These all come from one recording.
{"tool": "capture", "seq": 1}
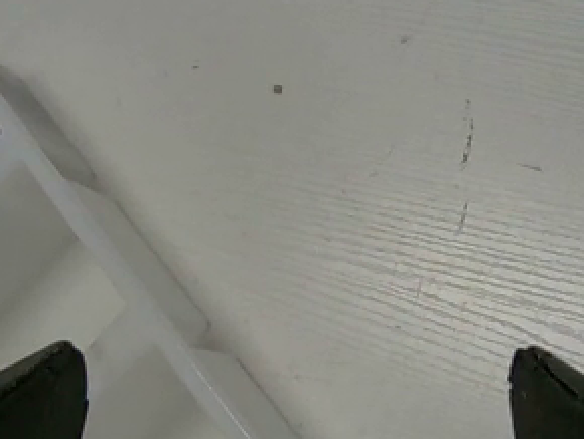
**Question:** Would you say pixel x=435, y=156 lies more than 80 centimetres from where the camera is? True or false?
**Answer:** False

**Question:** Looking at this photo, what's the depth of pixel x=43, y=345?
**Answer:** 45.3 centimetres

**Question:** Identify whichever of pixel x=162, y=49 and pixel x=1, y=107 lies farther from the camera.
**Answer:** Pixel x=162, y=49

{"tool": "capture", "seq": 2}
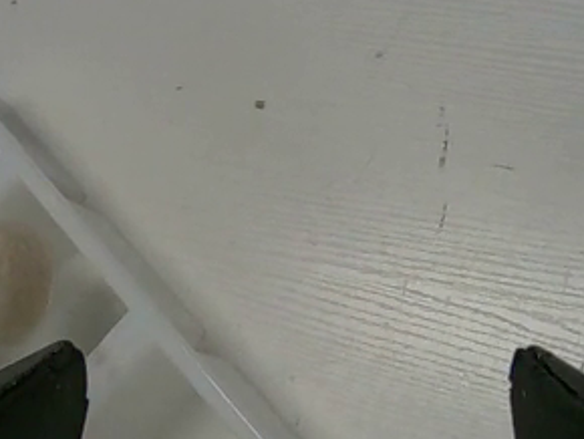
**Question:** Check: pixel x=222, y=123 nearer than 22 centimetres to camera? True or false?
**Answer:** False

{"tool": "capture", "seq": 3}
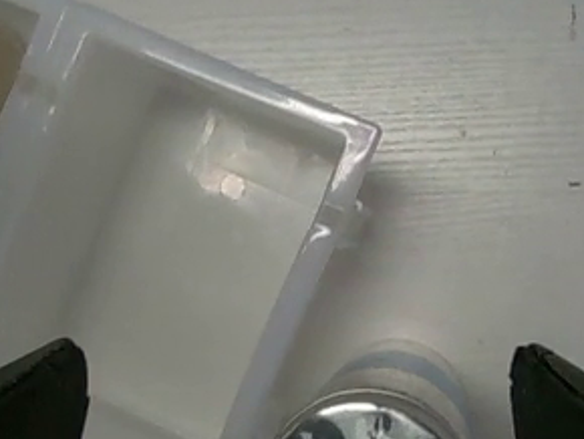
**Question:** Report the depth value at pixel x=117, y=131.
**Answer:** 33.6 centimetres

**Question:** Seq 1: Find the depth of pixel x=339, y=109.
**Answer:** 42.2 centimetres

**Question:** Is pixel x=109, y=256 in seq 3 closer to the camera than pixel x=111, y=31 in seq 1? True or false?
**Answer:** True

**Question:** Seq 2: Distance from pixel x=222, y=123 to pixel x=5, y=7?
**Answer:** 19.8 centimetres

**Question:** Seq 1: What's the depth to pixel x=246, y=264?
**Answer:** 42.0 centimetres

